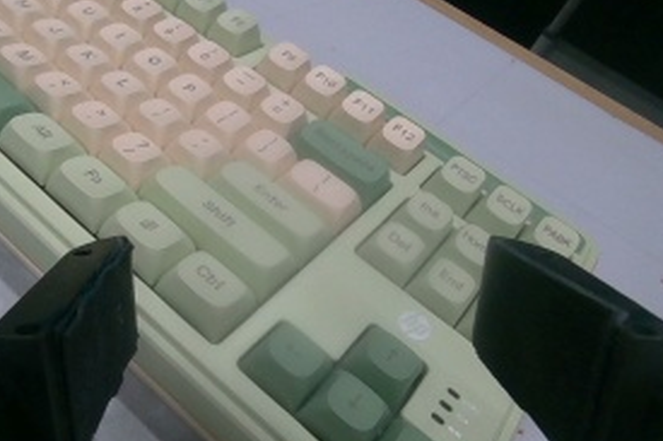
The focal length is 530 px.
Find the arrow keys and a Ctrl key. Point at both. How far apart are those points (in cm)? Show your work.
Arrow keys: at (350, 401), depth ≈ 12.6 cm
Ctrl key: at (206, 283), depth ≈ 13.8 cm
Gap in the image plane ≈ 4.5 cm
Depth gap = 13.8 − 12.6 = 1.2 cm
Distance = √(gap in the image plane² + depth gap²) = √(4.5² + 1.2²) = 4.7 cm
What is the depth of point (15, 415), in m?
0.069
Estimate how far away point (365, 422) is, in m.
0.123
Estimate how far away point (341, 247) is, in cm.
16.6
